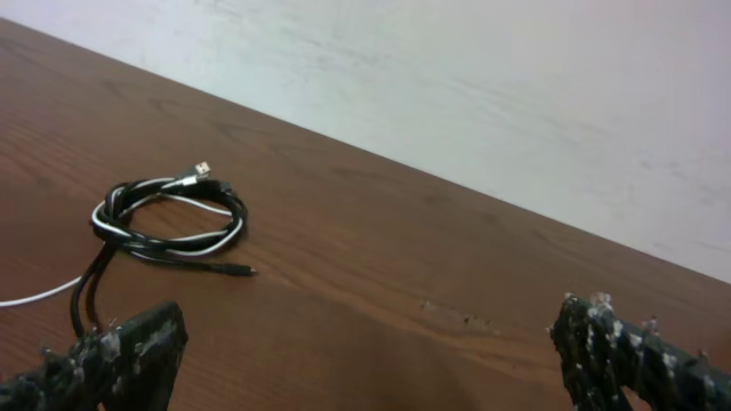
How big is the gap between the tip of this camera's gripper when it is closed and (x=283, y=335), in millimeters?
211

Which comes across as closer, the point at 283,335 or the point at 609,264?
the point at 283,335

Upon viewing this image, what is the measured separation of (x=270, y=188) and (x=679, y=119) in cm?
55.5

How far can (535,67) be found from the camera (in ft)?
1.689

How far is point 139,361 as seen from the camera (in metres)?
0.079

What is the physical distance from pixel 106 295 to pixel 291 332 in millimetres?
140

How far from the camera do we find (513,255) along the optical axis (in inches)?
18.76

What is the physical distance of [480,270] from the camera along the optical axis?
42.7cm

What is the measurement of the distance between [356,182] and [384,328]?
25.2 cm

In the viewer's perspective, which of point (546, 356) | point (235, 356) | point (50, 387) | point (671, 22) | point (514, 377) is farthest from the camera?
point (671, 22)

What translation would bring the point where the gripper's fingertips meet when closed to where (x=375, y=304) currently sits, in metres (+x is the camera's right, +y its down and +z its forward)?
(0.012, 0.057, 0.244)

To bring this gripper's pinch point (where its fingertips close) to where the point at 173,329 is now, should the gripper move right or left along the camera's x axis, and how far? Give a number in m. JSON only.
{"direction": "left", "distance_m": 0.047}

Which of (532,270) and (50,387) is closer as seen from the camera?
(50,387)

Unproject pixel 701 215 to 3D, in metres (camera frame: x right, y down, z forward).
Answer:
(0.506, 0.017, 0.547)

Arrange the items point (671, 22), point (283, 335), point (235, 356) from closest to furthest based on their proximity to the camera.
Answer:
point (235, 356) < point (283, 335) < point (671, 22)

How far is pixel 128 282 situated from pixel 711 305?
27.53 inches

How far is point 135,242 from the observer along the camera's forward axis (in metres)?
0.295

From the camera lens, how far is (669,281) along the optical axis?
0.530 m

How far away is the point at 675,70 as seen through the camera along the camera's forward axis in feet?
1.566

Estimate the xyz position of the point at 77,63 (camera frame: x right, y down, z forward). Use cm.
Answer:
(-47.6, -23.5, 61.4)

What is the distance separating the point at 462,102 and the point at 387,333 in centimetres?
38.3

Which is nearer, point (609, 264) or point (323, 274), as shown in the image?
point (323, 274)

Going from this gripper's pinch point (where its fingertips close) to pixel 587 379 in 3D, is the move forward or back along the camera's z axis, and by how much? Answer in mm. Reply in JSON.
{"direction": "back", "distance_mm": 17}

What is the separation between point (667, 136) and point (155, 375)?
0.652 meters

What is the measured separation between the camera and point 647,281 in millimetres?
512

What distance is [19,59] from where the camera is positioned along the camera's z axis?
566 mm

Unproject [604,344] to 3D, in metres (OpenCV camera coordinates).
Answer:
(0.049, 0.028, 0.074)
